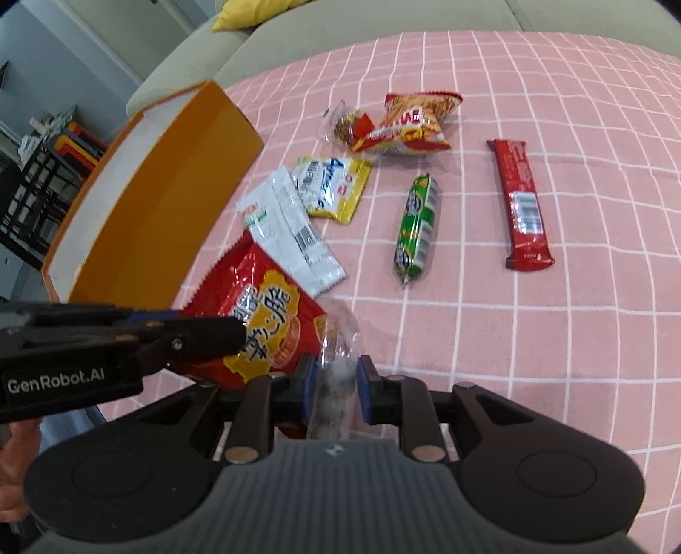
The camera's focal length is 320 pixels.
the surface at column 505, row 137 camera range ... 24 cm
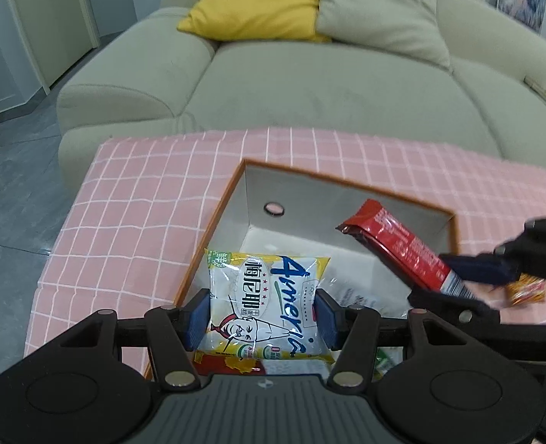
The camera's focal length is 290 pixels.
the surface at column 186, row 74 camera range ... 58 cm
